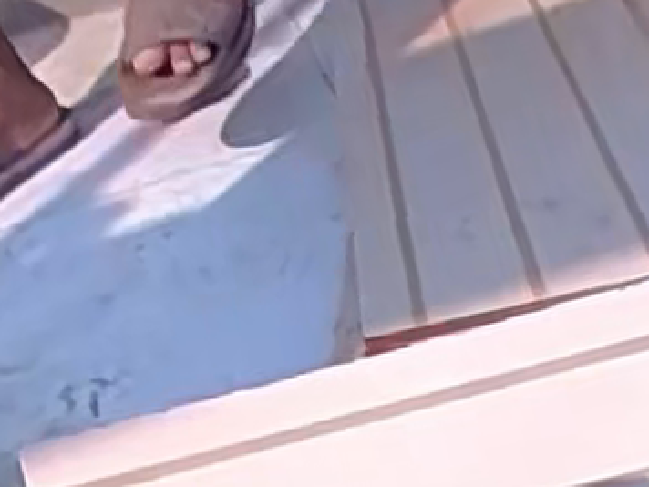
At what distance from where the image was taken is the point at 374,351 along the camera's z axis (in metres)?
0.767

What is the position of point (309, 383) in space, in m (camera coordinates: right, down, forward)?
(-0.008, 0.071, 0.755)

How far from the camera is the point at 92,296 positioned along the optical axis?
113.4 centimetres

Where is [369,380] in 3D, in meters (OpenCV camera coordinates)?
(0.023, 0.069, 0.755)

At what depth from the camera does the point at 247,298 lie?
42.81 inches

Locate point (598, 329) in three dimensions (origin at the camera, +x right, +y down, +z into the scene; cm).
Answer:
(13.8, 4.2, 74.1)

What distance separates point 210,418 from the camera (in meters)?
0.762

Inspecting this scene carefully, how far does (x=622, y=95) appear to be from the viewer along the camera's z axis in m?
0.911

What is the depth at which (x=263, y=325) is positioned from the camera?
41.09 inches

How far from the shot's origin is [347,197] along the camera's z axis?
1.136 m

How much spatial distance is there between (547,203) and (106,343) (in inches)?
14.31

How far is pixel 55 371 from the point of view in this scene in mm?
1061

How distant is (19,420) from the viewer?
3.349ft
